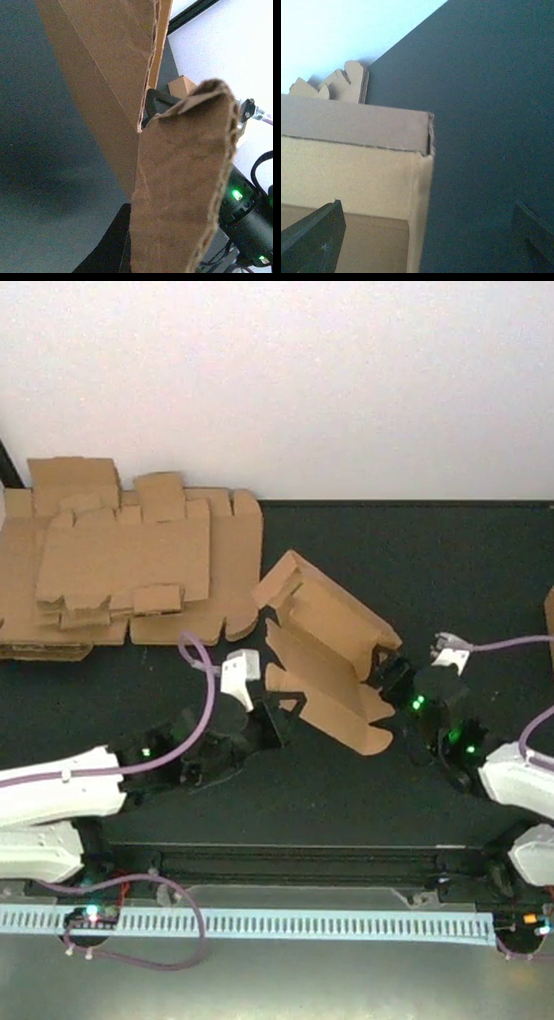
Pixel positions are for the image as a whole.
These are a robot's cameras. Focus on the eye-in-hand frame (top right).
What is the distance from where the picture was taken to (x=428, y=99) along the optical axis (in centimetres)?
32.1

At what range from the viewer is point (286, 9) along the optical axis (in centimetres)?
46.6

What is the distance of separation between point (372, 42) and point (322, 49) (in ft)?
0.408

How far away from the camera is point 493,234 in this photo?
17.8 centimetres

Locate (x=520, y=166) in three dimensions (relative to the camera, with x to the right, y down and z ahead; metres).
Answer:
(0.089, 0.026, 0.188)

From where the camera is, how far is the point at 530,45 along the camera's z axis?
242 millimetres

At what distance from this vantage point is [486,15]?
1.061 feet

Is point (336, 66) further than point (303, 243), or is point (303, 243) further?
point (336, 66)

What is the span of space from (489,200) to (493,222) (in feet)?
0.060

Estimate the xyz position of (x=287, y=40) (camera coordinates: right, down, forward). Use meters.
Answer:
(-0.305, -0.224, 0.521)

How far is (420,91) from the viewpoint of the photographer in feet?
1.129

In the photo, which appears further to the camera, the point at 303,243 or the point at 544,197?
the point at 544,197

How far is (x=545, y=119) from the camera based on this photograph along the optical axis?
0.631 ft

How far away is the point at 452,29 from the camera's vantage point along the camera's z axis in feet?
1.208

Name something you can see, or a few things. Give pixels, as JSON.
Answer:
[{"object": "box", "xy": [356, 165]}]

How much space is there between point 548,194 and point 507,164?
4.3cm

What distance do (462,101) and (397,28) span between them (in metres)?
0.321

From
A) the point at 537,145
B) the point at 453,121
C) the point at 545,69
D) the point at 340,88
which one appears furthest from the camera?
the point at 340,88
